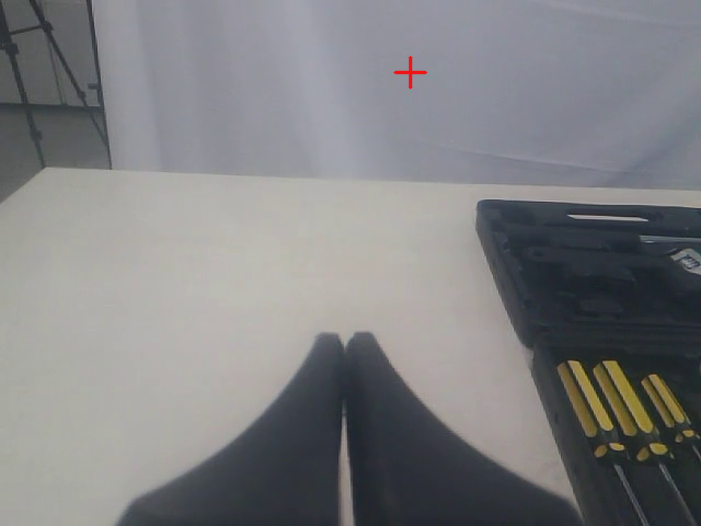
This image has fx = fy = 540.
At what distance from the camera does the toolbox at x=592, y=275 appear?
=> 45.6 cm.
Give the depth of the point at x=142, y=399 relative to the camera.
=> 35.7 cm.
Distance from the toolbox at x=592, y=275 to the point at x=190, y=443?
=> 33.9 cm.
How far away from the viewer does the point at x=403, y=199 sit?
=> 64.0 cm.
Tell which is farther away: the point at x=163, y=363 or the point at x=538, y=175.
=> The point at x=538, y=175.
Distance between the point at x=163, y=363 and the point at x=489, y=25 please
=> 82.8 cm.
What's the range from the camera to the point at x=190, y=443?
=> 32.9 cm.
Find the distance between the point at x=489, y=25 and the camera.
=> 95.8 cm.
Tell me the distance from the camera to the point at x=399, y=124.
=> 101.5 cm.
